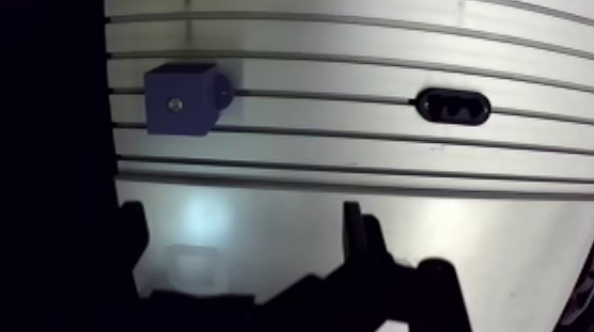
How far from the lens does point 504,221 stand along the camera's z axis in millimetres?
567

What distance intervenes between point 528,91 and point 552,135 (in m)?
0.085

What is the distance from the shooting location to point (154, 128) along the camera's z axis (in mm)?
470

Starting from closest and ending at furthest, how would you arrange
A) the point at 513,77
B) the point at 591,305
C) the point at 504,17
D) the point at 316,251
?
the point at 504,17
the point at 513,77
the point at 316,251
the point at 591,305

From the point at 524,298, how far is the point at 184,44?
2.264 ft

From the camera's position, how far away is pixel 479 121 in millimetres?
497

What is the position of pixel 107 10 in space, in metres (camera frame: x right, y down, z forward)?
(-0.257, -0.209, 0.480)

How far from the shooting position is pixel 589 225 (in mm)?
563

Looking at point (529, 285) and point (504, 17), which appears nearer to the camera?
point (504, 17)

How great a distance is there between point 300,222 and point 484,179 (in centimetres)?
27.6

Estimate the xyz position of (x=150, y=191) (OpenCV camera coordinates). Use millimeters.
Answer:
(-213, 37, 568)

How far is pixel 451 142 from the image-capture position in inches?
21.13

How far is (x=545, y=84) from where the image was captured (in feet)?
1.618

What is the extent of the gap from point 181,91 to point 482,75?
0.383 m

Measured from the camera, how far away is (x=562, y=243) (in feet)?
1.897

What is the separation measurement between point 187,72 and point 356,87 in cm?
21.1

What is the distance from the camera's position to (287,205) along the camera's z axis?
1.873 feet

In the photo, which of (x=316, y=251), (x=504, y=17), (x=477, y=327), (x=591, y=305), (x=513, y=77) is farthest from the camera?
(x=591, y=305)

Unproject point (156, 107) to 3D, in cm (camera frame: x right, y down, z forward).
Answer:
(-16.6, -6.9, 46.0)

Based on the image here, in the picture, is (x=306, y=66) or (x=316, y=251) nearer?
(x=306, y=66)

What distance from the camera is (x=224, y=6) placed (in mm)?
479

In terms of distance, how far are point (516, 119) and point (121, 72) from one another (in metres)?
0.554

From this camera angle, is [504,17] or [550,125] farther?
[550,125]
